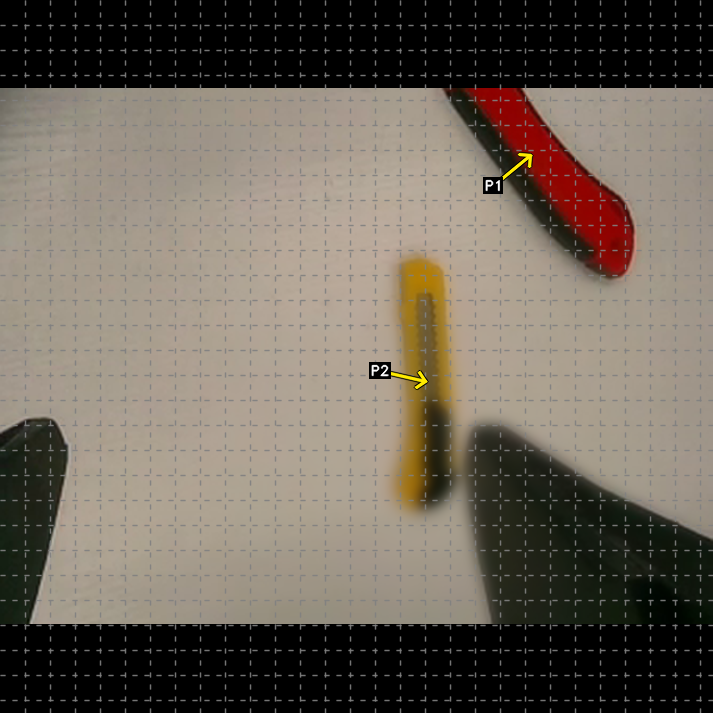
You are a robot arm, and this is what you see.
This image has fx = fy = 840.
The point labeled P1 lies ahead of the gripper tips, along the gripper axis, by 26.7 centimeters.
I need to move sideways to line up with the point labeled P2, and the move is 7.1 centimeters right.
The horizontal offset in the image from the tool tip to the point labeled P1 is 12.5 centimeters right.
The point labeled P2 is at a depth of 42.7 centimeters.
